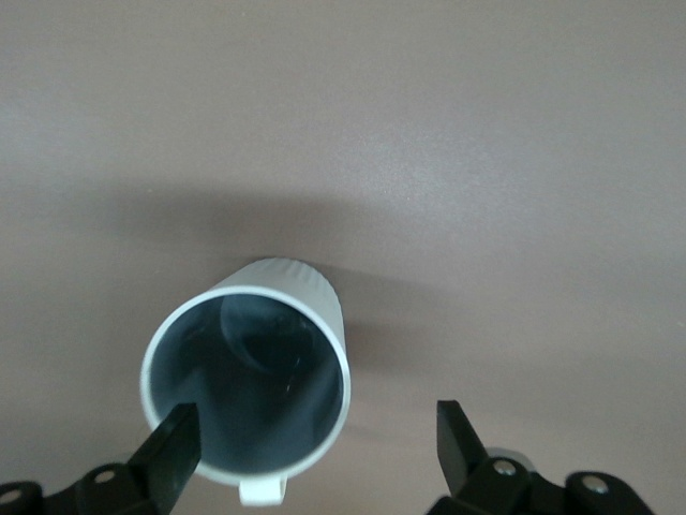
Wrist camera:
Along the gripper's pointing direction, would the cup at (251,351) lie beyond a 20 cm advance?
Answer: no
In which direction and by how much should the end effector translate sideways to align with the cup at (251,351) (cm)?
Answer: left: 4.4 cm
